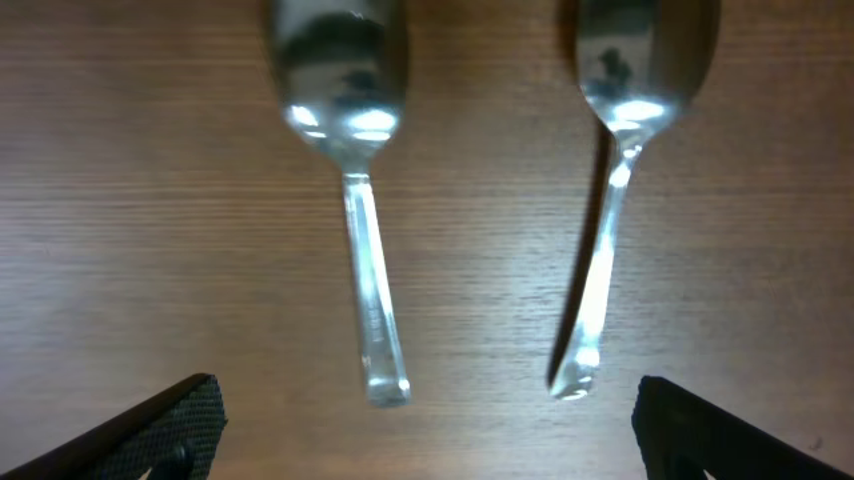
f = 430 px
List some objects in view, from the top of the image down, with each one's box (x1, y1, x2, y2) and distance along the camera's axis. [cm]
- silver metal spoon: [550, 0, 719, 399]; 13.4 cm
- silver metal spoon: [268, 0, 411, 407]; 13.5 cm

